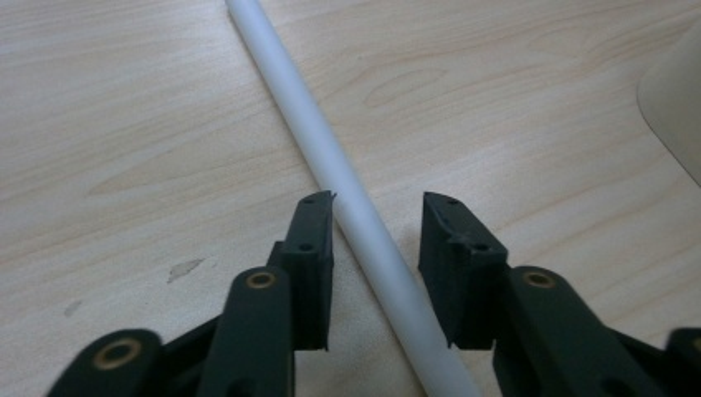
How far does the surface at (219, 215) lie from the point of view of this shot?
4.6 inches
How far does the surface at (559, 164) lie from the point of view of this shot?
5.0 inches
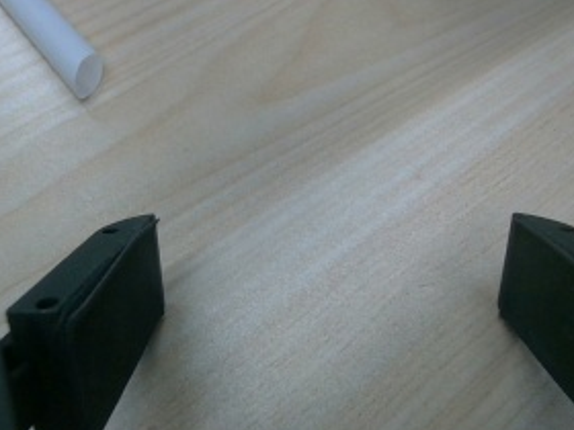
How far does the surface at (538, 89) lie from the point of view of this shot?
5.3 inches
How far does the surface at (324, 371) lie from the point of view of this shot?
3.8 inches
